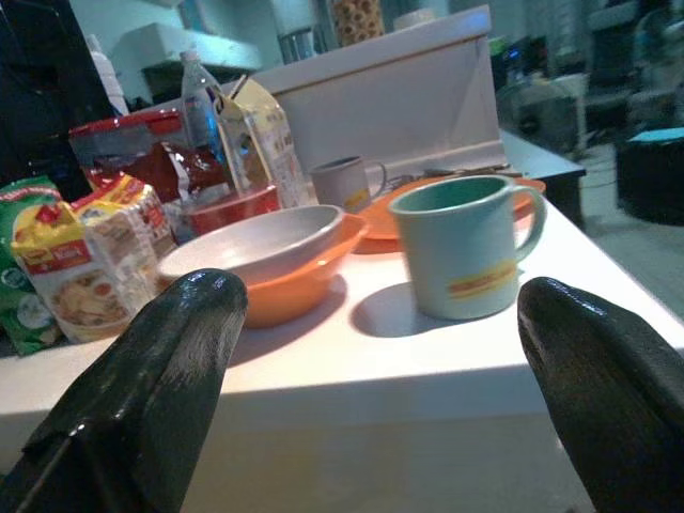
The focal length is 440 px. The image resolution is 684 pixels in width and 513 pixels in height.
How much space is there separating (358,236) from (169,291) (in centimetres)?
26.9

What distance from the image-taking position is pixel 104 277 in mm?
423

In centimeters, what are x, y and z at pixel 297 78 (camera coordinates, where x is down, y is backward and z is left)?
(-30.6, -74.3, 8.6)

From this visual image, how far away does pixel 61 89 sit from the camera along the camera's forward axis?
1.927ft

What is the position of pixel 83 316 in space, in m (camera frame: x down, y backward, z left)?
(0.060, -0.435, 0.265)

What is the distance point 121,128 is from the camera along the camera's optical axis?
1.979 feet

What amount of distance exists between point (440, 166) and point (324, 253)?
0.482 m

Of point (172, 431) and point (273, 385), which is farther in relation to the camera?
point (273, 385)

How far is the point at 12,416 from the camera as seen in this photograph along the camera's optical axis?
0.347 m

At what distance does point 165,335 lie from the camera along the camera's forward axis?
2.75 inches

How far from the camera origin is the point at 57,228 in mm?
407

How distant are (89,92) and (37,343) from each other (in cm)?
38.2

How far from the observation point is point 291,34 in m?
0.818

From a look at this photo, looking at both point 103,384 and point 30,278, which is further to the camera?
point 30,278

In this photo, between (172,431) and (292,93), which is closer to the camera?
(172,431)

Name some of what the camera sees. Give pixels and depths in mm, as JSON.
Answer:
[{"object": "teal mug", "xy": [467, 245], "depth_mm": 272}, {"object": "carton", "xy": [254, 133], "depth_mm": 622}]

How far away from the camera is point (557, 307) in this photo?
8.6 cm

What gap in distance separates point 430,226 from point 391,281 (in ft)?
0.424
